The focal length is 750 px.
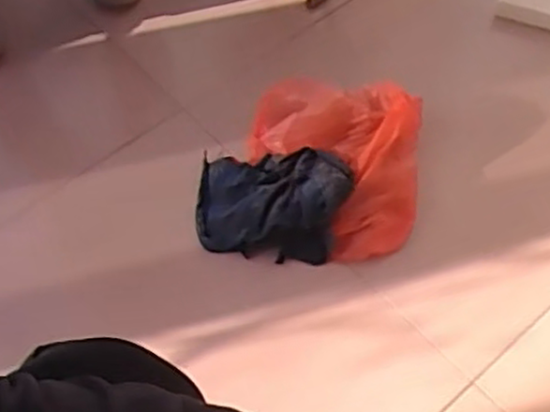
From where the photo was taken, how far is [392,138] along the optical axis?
1.070m

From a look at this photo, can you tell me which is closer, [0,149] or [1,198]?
[1,198]

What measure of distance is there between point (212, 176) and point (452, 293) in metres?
0.379

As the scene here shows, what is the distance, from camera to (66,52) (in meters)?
1.198

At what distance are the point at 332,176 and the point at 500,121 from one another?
1.146ft

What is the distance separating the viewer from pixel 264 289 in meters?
1.044

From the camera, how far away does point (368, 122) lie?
1.088m

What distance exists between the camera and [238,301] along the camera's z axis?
3.427ft

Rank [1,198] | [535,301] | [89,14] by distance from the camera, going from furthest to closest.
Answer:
1. [89,14]
2. [1,198]
3. [535,301]

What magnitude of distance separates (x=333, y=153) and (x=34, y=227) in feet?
1.505

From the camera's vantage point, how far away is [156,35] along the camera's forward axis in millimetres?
1298

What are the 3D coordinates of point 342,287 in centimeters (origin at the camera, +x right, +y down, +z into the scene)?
(9.4, 11.4, 104.9)

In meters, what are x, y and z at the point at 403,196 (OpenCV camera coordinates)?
(0.181, -0.014, 1.061)

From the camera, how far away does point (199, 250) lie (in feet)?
3.547

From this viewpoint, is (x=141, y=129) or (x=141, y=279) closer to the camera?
(x=141, y=279)

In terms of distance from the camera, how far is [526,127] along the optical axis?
121.6 cm

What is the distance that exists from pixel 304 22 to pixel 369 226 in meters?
0.471

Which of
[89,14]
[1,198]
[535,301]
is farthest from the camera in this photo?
[89,14]

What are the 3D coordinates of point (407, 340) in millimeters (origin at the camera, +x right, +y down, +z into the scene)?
(176, 179, 1001)

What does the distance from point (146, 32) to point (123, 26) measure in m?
0.041

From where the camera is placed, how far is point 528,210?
1.145 meters

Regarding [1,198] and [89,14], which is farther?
[89,14]

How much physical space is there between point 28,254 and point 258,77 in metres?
0.492
